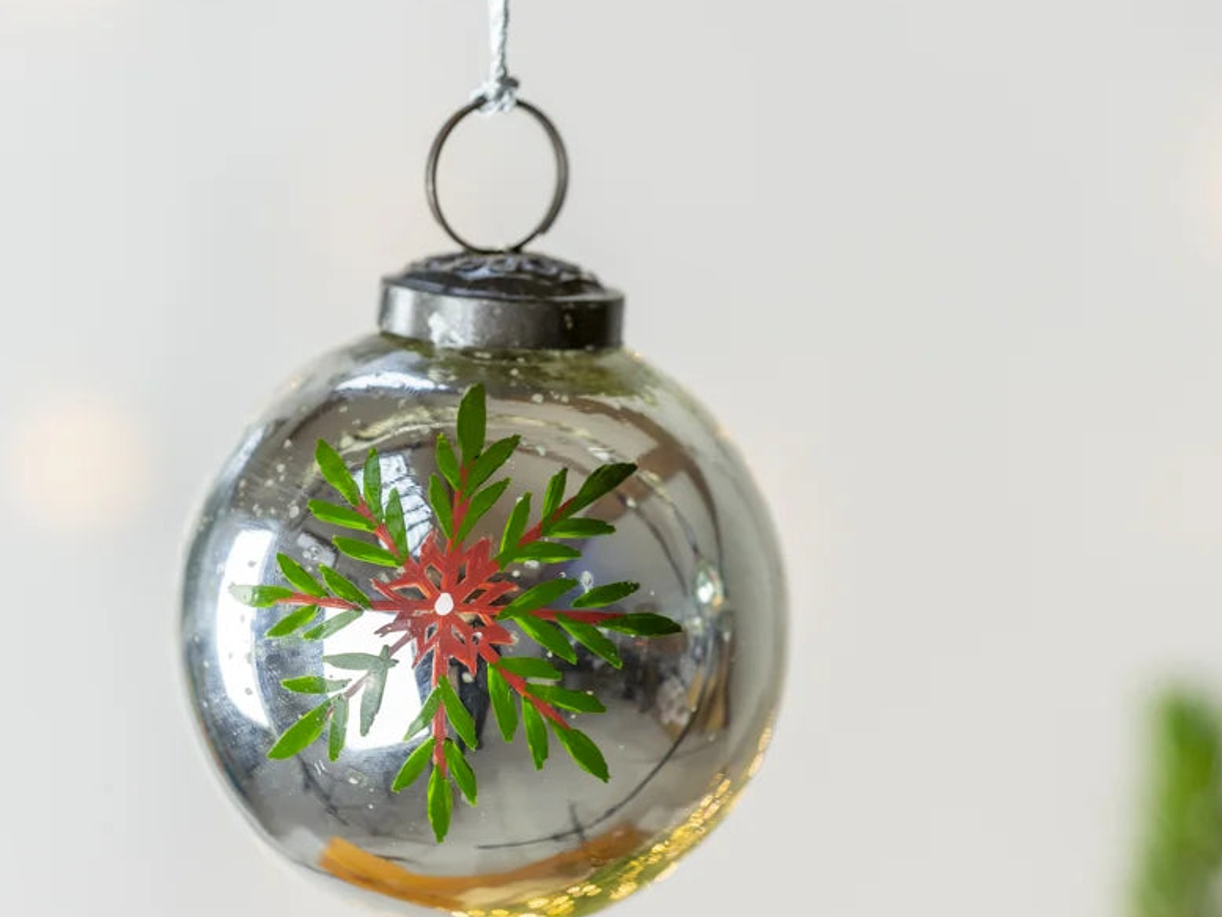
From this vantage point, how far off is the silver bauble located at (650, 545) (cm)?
25.2

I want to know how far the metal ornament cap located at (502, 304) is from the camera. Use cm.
25.9

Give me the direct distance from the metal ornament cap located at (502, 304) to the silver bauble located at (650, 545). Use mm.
27

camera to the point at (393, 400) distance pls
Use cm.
25.7

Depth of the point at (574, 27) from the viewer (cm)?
38.8

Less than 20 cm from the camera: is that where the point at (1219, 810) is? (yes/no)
No

